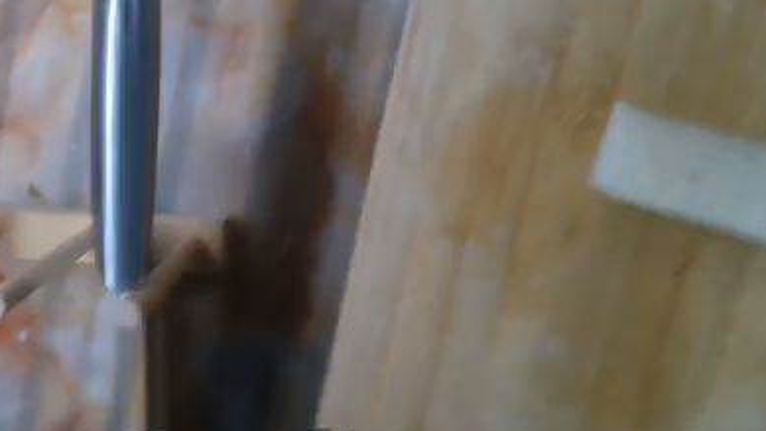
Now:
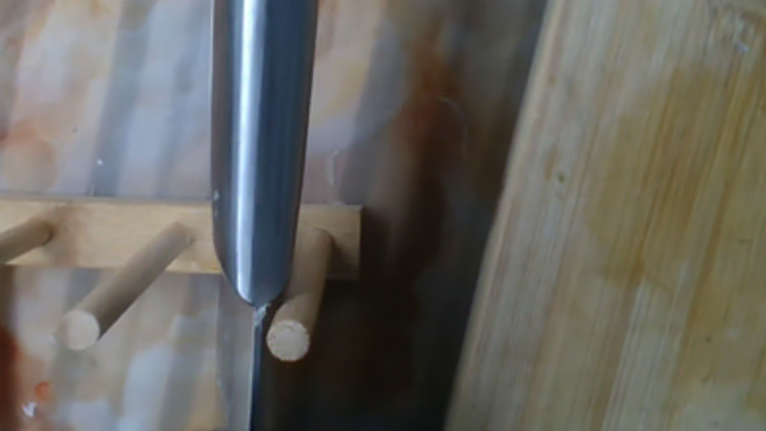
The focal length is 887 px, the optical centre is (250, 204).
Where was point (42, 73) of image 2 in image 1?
[30, 79]
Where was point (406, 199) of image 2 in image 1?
[304, 178]
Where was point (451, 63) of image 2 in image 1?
[337, 76]
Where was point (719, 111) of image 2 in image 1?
[523, 116]
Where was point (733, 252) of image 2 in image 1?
[534, 220]
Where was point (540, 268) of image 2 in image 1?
[396, 231]
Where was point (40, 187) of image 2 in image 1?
[26, 168]
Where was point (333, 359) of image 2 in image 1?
[251, 299]
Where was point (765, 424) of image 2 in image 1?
[559, 346]
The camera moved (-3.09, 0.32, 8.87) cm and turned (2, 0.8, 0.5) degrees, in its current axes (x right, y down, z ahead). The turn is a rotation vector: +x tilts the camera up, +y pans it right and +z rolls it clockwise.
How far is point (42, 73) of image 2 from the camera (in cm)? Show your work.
Same point in image 1: (30, 79)
Lens distortion: small
Without the rotation = (30, 79) rotated by (-2, -0.8, -0.5) degrees = (17, 112)
Shift in y = 112 - 73 = 39 px
Pixels from centre = 112 - 204 = -92 px
Depth = (focal length · move down - pixels from centre · move ahead) / shift = (887 · 0.32 - (-92) · 8.87) / 39 = (283.84 - (-816.04)) / 39 = 1099.88 / 39 = 28.2 cm
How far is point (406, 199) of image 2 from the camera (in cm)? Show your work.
Same point in image 1: (304, 178)
Lens distortion: small
Without the rotation = (304, 178) rotated by (-2, -0.8, -0.5) degrees = (291, 209)
Shift in x = 291 - 406 = -115 px
Pixels from centre = 291 - 250 = 41 px
Depth = (focal length · move right - pixels from centre · move ahead) / shift = (887 · (-3.09) - 41 · 8.87) / (-115) = (-2740.83 - 363.67) / (-115) = -3104.5 / (-115) = 27.0 cm
